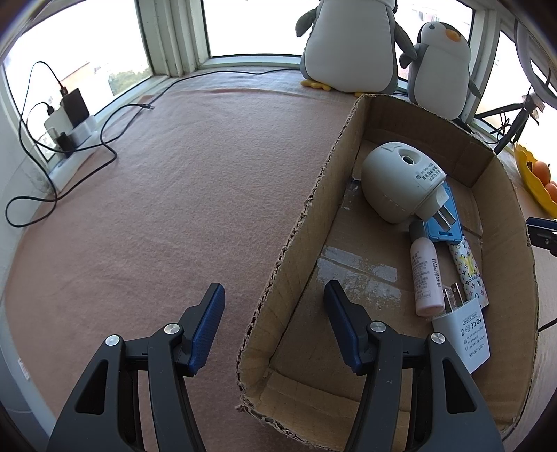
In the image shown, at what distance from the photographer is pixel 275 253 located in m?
0.145

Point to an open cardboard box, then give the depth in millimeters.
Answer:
(306, 222), 89 millimeters

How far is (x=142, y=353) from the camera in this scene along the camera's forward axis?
62 mm

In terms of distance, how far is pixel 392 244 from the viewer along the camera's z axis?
0.141m

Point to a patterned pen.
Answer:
[469, 274]

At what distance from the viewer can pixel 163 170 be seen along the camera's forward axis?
0.655 feet

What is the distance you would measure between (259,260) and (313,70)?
343 millimetres

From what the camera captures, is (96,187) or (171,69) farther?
(171,69)

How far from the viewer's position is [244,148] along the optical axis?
0.209 metres

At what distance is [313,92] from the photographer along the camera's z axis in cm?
29.7

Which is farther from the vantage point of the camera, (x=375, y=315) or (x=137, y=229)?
(x=137, y=229)

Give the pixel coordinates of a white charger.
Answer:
[463, 333]

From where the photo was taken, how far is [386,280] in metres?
0.127

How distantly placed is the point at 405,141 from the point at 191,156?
0.235m

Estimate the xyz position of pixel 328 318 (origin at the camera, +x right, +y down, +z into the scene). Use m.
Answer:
(0.032, 0.052, 0.116)

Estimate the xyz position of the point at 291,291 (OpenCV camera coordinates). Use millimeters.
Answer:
(8, 28, 96)

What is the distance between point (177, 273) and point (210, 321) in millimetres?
63

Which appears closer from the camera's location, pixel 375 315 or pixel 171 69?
pixel 375 315

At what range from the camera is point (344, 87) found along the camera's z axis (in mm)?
290

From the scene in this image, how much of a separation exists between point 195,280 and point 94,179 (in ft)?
0.739

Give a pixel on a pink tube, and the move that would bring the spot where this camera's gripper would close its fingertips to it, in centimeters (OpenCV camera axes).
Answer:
(424,274), offset (9.5, -0.8, -2.2)
